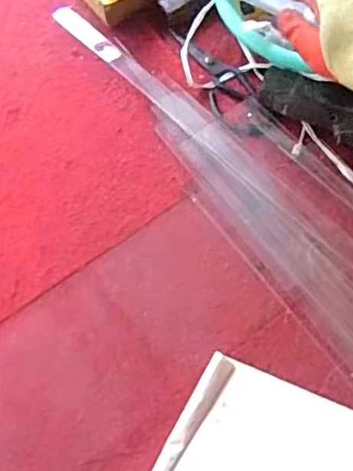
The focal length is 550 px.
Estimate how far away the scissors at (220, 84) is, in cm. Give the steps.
Edge pixels: (171, 29), (277, 126)
Actual size across the line of sight ≈ 19.4 cm
Apparent size = √((277 - 171)² + (126 - 29)²) = 144 px
Distance from the camera = focal length × actual size / apparent size = 550 × 19.4 / 144 = 74.1 cm
